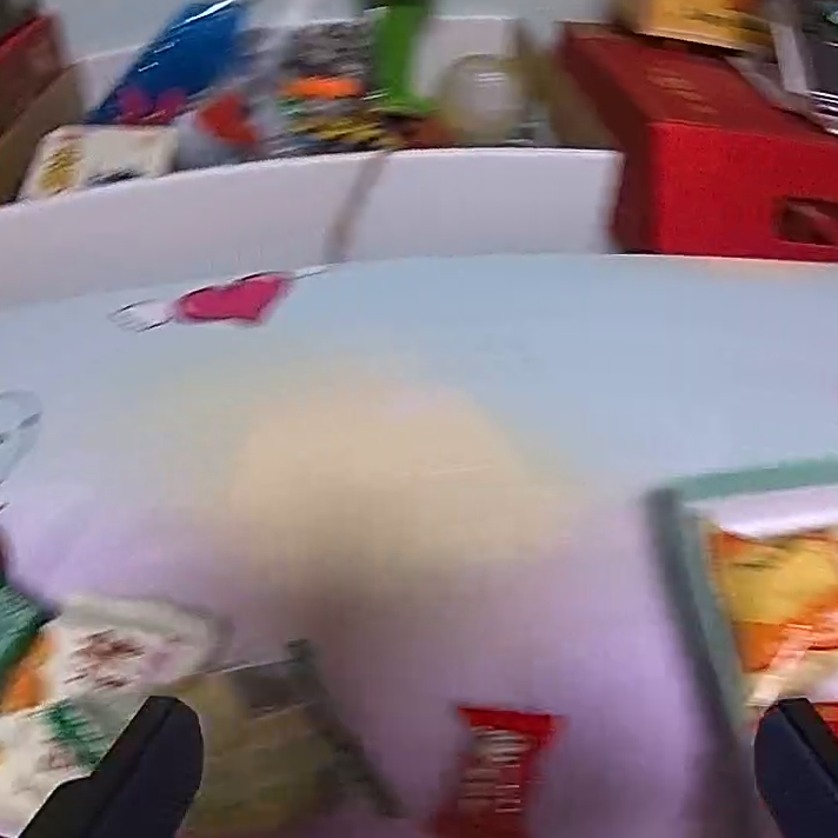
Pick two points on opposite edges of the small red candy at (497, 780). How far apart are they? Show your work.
Real size ≈ 2.4 cm
Edges: (450, 768), (535, 790)
Size in the image = √((535 - 450)² + (790 - 768)²) = 88 px
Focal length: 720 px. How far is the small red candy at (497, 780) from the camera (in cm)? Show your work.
Distance = focal length · real size / size in the image = 720 · 2.4 / 88 = 19.6 cm
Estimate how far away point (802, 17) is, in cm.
39.6
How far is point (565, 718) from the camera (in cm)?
21.0
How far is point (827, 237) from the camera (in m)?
0.437
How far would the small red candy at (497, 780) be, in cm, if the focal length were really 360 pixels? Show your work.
Distance = focal length · real size / size in the image = 360 · 2.4 / 88 = 9.8 cm
